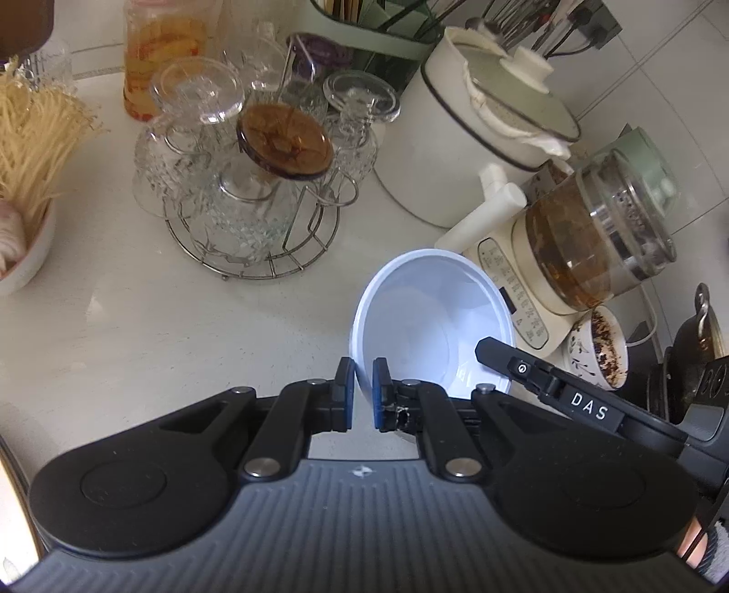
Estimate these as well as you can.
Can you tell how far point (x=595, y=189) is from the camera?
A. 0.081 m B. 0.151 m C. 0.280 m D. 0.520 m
C.
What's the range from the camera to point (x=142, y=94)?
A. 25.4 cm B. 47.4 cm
A.
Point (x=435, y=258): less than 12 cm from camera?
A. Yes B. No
B.
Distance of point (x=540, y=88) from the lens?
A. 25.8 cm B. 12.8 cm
A.
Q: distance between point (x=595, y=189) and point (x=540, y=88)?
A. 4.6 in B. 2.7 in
A.
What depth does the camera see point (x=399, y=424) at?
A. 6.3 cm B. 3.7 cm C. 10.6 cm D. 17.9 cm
C.
